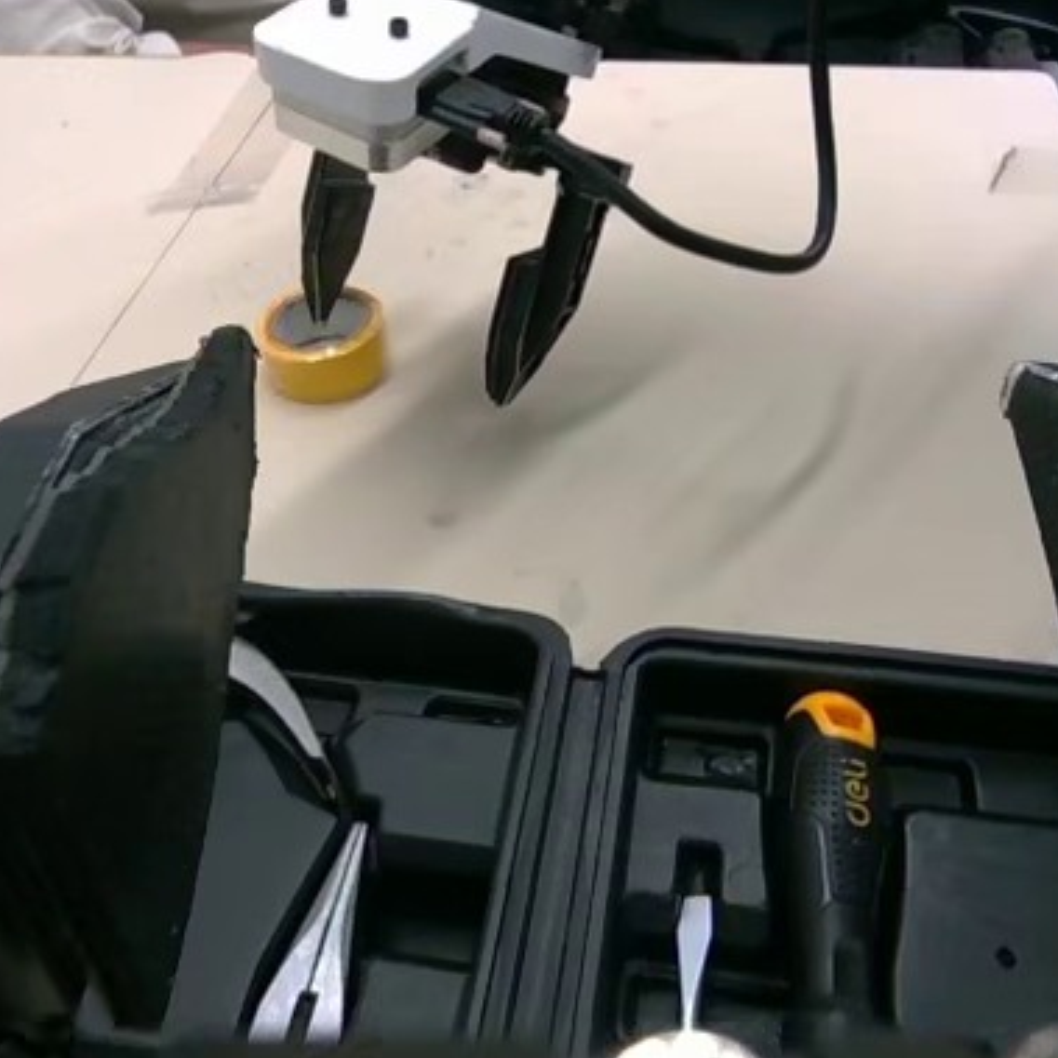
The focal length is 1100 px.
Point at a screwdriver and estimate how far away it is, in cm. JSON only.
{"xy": [830, 808], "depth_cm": 24.0}
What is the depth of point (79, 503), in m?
0.06
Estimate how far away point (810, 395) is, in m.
0.40
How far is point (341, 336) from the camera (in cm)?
40.5
